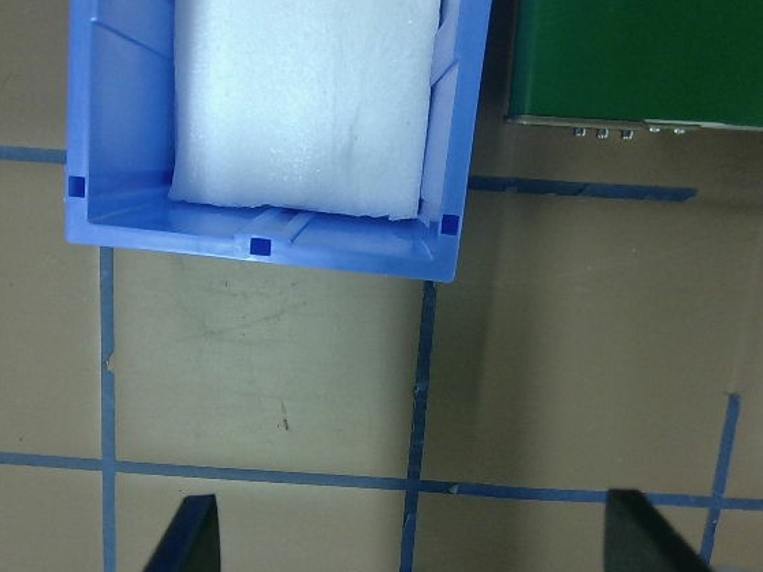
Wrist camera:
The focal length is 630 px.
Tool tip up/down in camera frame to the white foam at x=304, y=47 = Up.
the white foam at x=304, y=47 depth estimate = 40.2 centimeters.
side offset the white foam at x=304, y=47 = Left: 4.9 centimeters.
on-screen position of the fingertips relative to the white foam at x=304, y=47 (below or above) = Below.
